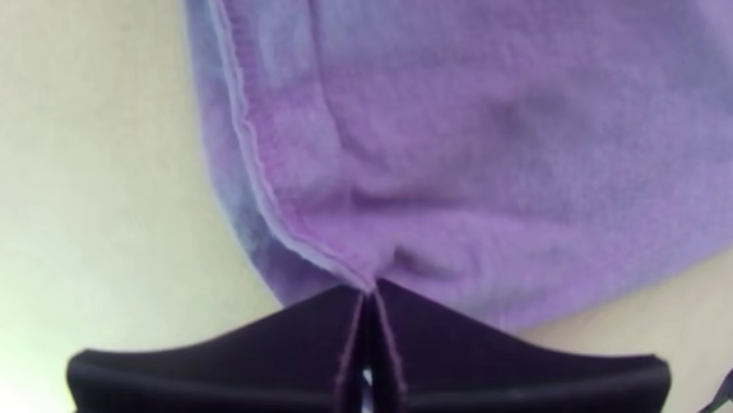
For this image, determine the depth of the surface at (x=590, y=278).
That's 6.1 in.
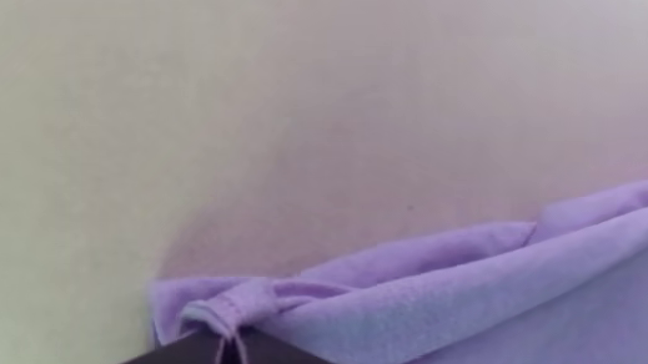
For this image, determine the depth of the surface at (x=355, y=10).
That's 7.0 in.
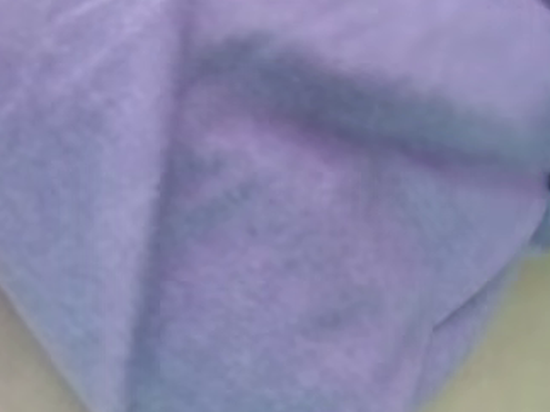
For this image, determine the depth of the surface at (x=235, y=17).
That's 4.9 in.
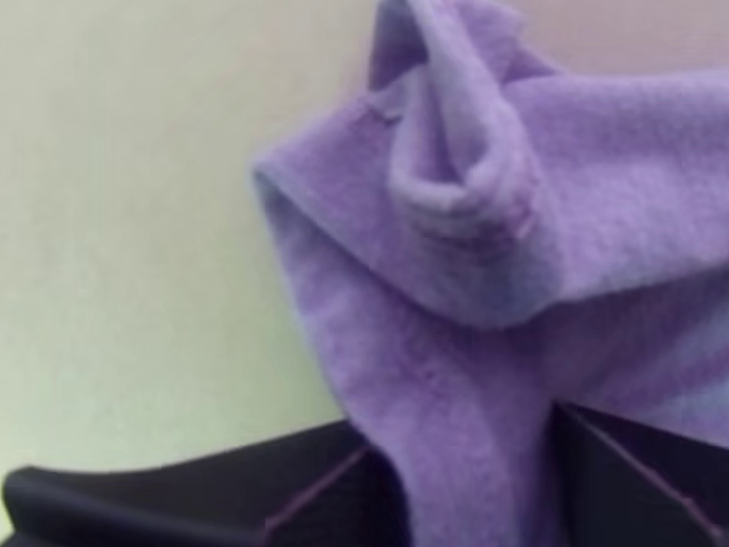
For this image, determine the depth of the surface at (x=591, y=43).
That's 3.9 in.
